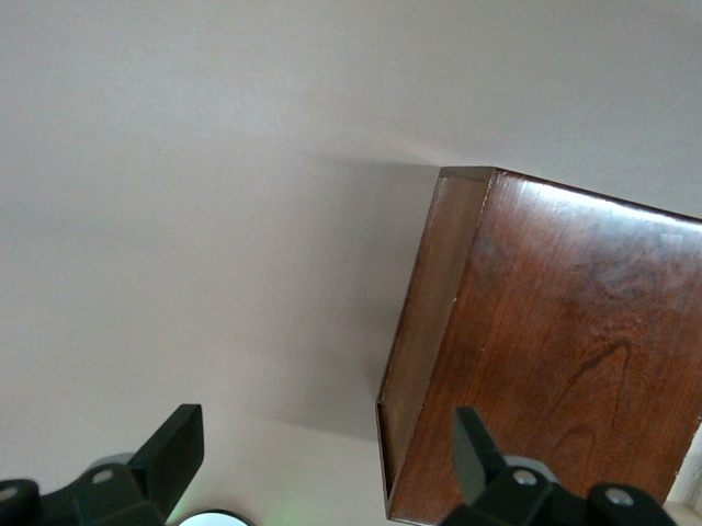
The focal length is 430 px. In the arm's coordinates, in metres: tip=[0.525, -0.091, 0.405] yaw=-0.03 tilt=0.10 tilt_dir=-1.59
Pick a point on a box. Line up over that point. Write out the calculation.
Box: pixel (550, 351)
Going straight down, the gripper lands at: (346, 255)
Error right in the picture ~ 0.182 m
Error up in the picture ~ -0.056 m
Picture right, in the arm's axes = (cos(yaw), sin(yaw)) = (cos(-0.03), sin(-0.03)) = (1.000, -0.030)
Picture up, in the arm's axes = (-sin(yaw), cos(yaw)) = (0.030, 1.000)
Move = error right * picture right + error up * picture up = 0.182 * (1.000, -0.030) + (-0.056) * (0.030, 1.000) = (0.180, -0.061) m
New position = tip + move = (0.525, -0.091) + (0.180, -0.061) = (0.705, -0.152) m
Distance to move = sqrt(0.180**2 + (-0.061)**2) = 0.190 m
Lined up before the move (within 0.02 m)? 0.190 >= 0.02, so no
